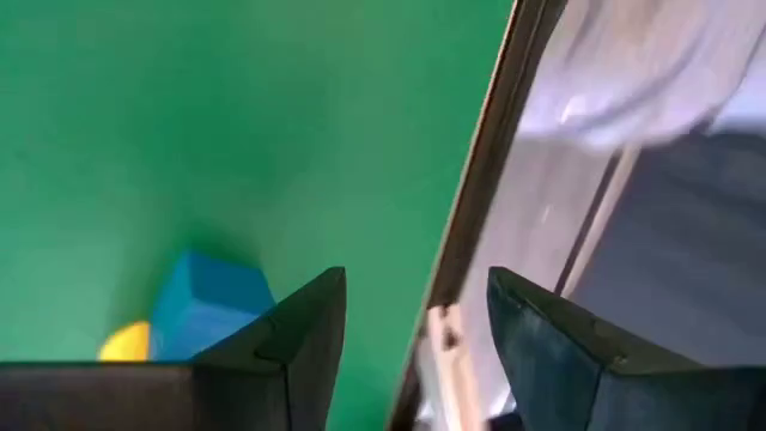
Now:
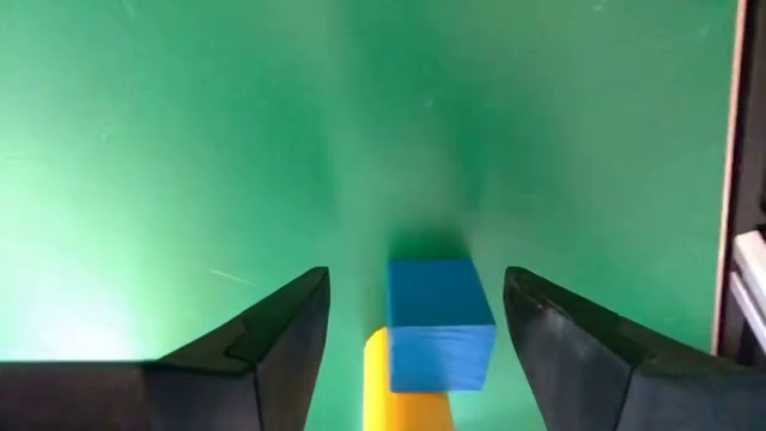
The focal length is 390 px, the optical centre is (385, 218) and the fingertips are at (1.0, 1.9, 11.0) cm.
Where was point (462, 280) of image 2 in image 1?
[251, 282]
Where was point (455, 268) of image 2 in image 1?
[244, 271]
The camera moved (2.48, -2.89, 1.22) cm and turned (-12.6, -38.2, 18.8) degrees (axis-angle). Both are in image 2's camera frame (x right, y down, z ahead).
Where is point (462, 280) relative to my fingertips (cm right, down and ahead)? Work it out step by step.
Same point in image 1: (251, 282)
Lens distortion: small
With the camera's turn undone = (251, 282) rotated by (12.6, 38.2, -18.8) degrees = (531, 190)
Parallax in y = 190 - 280 = -90 px
Pixels from centre = 190 - 218 = -28 px
Depth = (focal length · move down - pixels from centre · move ahead) / parallax = (390 · (-2.89) - (-28) · 1.22) / (-90) = (-1127.1 - (-34.16)) / (-90) = -1092.94 / (-90) = 12.1 cm
Right of the camera = (x - centre x) · depth / focal length = (462 - 385) · 12.1 / 390 = 2.4 cm
Down from the camera = (y - centre y) · depth / focal length = (280 - 218) · 12.1 / 390 = 1.9 cm
From the fingertips = (right, down, depth) - fingertips = (2.4, 1.9, 12.1) - (1.0, 1.9, 11.0) = (1.4, 0.0, 1.1) cm
Between the fingers? maybe
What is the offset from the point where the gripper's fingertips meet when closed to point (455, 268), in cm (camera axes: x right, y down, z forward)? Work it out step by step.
Same point in image 1: (244, 271)
Lens distortion: small
With the camera's turn undone = (244, 271) rotated by (12.6, 38.2, -18.8) degrees = (521, 181)
Parallax in y = 181 - 268 = -87 px
Pixels from centre = 181 - 218 = -37 px
Depth = (focal length · move down - pixels from centre · move ahead) / parallax = (390 · (-2.89) - (-37) · 1.22) / (-87) = (-1127.1 - (-45.14)) / (-87) = -1081.96 / (-87) = 12.4 cm
Right of the camera = (x - centre x) · depth / focal length = (455 - 385) · 12.4 / 390 = 2.2 cm
Down from the camera = (y - centre y) · depth / focal length = (268 - 218) · 12.4 / 390 = 1.6 cm
From the fingertips = (right, down, depth) - fingertips = (2.2, 1.6, 12.4) - (1.0, 1.9, 11.0) = (1.2, -0.3, 1.4) cm
Between the fingers? maybe
